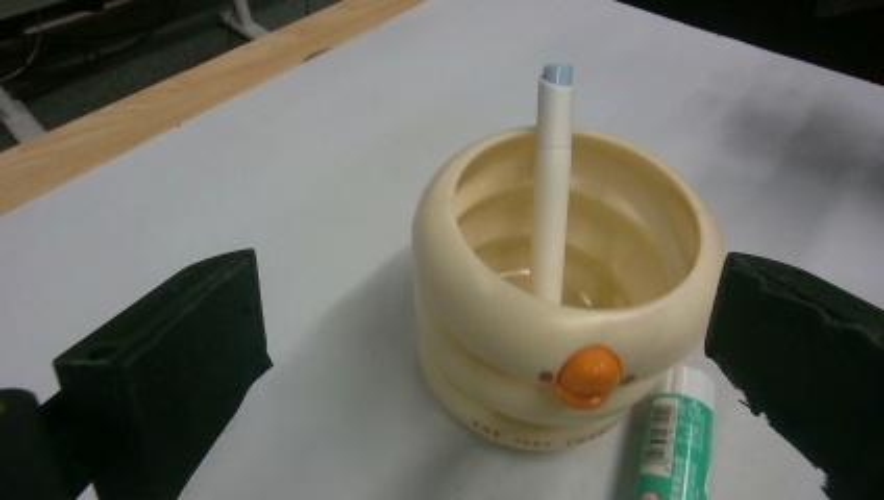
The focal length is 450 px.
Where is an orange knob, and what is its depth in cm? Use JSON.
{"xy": [588, 376], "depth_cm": 11.8}
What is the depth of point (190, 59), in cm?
153.5
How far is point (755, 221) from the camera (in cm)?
27.7
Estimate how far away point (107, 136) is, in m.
0.343
